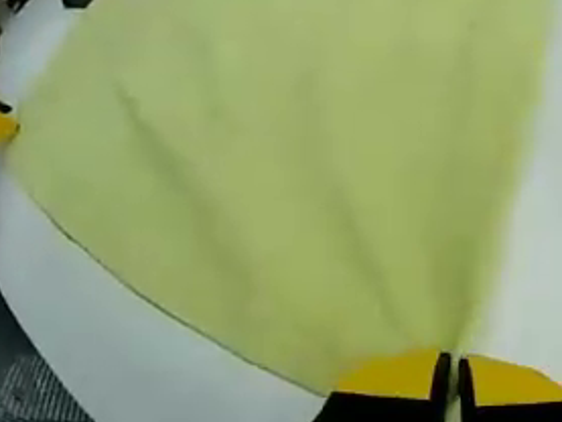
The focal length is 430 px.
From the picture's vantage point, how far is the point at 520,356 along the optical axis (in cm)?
10.9

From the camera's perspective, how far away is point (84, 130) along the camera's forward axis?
0.24m

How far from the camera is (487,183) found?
13.3 cm

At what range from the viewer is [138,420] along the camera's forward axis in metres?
0.15

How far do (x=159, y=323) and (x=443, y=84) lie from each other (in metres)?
0.15

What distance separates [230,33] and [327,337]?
167 mm

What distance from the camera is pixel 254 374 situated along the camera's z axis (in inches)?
5.58

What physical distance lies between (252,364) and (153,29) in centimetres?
21.8

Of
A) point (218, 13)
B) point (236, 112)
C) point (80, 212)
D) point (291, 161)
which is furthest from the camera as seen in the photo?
point (218, 13)

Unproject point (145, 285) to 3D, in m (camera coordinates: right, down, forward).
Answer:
(-0.060, 0.032, 0.177)

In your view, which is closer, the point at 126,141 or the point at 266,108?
the point at 266,108

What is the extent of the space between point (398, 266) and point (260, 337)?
54 mm

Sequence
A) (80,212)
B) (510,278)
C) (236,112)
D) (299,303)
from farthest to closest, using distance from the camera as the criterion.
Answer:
(80,212) > (236,112) > (299,303) > (510,278)

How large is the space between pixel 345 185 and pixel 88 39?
0.872 feet

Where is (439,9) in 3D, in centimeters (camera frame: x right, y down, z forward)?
(6.9, -9.4, 17.3)

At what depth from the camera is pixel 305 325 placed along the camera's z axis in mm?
140

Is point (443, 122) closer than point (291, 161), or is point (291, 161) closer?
point (443, 122)

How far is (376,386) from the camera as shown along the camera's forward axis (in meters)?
0.09

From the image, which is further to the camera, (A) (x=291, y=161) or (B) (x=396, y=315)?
(A) (x=291, y=161)

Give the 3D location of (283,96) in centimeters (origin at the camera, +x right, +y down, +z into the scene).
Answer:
(0.0, -5.0, 18.6)

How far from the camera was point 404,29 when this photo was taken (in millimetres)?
175

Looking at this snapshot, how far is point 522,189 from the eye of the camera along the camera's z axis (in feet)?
0.42

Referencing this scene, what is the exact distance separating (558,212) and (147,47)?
0.25m
